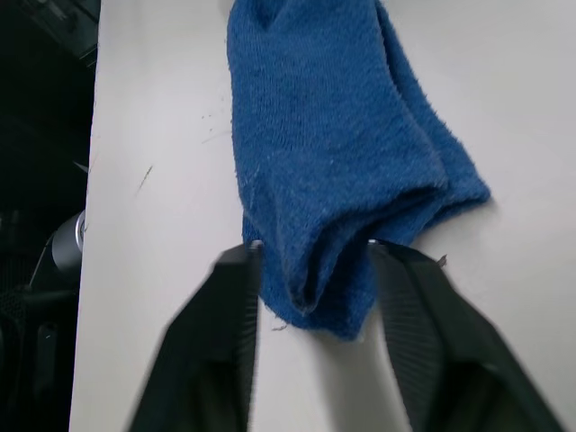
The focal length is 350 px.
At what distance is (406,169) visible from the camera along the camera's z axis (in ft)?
0.37

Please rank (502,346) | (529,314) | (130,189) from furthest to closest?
1. (130,189)
2. (529,314)
3. (502,346)

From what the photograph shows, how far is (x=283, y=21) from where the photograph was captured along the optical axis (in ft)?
0.54

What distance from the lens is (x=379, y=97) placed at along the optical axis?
13.3 centimetres

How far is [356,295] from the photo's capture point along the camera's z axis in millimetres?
113

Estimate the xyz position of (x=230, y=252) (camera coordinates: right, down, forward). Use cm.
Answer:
(-1.4, 0.9, 8.7)

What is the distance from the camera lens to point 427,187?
11.1 cm

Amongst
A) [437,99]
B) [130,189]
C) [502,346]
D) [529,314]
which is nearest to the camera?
[502,346]

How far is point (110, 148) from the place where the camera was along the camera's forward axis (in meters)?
0.21

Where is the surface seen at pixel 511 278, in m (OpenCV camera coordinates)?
(0.070, 0.019, 0.108)

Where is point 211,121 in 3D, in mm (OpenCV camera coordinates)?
(-40, -50, 185)

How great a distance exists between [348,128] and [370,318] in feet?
0.22

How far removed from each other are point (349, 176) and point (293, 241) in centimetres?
3.0

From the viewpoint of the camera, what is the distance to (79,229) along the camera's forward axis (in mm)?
318

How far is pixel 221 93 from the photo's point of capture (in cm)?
19.1

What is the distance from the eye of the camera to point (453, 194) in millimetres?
116

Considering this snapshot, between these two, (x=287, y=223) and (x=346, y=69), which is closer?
(x=287, y=223)

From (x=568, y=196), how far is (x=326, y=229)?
79 mm

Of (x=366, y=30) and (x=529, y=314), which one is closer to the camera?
(x=529, y=314)

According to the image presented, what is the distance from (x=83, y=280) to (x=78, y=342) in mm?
30

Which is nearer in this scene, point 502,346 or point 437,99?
point 502,346

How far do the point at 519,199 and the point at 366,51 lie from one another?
0.08 meters

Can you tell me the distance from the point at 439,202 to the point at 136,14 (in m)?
0.26
